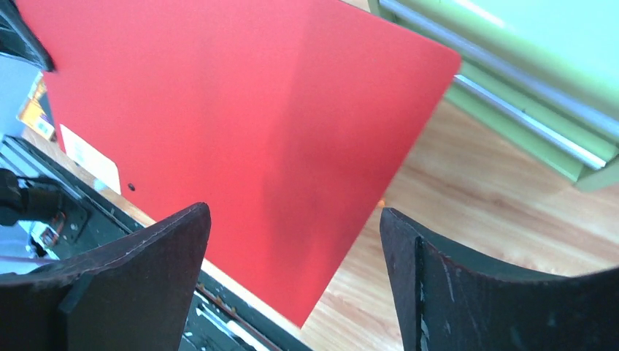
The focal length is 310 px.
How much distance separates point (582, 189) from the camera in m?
0.321

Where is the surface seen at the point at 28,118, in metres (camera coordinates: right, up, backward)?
(-0.637, 0.128, -0.712)

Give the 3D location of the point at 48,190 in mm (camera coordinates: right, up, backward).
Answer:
(-501, -32, -603)

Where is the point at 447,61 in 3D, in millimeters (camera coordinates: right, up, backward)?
(57, 45, -125)

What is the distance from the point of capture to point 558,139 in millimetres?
281

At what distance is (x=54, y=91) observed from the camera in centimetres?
27.5

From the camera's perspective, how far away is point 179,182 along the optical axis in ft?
0.798

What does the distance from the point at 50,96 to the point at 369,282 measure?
386 millimetres

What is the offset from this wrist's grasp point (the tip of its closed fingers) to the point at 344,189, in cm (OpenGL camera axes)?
(2.7, 0.9, -2.8)

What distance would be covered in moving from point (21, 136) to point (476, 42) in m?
1.006

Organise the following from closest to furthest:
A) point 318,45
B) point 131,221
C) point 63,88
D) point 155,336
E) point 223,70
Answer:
point 155,336 → point 318,45 → point 223,70 → point 63,88 → point 131,221

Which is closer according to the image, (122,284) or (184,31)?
(122,284)

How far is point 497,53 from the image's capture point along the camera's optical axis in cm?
23.1

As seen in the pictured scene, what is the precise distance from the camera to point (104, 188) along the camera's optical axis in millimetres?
597

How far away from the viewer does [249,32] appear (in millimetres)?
160

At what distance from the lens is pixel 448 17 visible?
0.238m

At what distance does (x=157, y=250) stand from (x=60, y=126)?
0.938 ft

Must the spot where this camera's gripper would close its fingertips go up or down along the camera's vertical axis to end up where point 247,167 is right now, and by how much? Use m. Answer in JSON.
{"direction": "up", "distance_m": 0.022}

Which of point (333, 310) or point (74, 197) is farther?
point (74, 197)

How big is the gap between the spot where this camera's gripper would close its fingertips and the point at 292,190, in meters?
0.045

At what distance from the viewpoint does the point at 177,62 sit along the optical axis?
0.628 feet

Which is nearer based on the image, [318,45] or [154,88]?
[318,45]

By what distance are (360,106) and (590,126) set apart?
0.235 meters

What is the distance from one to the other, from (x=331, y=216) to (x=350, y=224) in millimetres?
12

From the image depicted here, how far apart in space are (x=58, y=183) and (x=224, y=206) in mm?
609

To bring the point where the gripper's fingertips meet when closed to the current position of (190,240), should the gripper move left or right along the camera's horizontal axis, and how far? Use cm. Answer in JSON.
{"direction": "left", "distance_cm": 4.1}

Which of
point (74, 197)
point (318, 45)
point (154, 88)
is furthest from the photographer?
point (74, 197)
